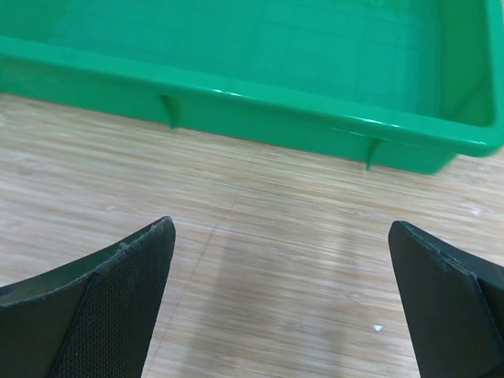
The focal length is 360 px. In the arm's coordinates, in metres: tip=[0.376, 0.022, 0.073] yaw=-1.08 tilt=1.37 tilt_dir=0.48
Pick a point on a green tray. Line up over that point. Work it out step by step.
Green tray: pixel (373, 64)
Spot straight below the gripper: (283, 268)
Gap right in the picture ≈ 0.065 m
Gap up in the picture ≈ 0.151 m
Picture right, in the arm's axes = (cos(yaw), sin(yaw)) = (cos(-1.08), sin(-1.08)) = (0.471, -0.882)
Picture up, in the arm's axes = (-sin(yaw), cos(yaw)) = (0.882, 0.471)
Move = gap right × picture right + gap up × picture up = 0.065 × (0.471, -0.882) + 0.151 × (0.882, 0.471) = (0.164, 0.014) m
Goal = tip + move = (0.376, 0.022) + (0.164, 0.014) = (0.540, 0.036) m
Distance to move = √(0.164² + 0.014²) = 0.165 m
Lined up before moving (within 0.02 m)? 0.165 ≥ 0.02, so no
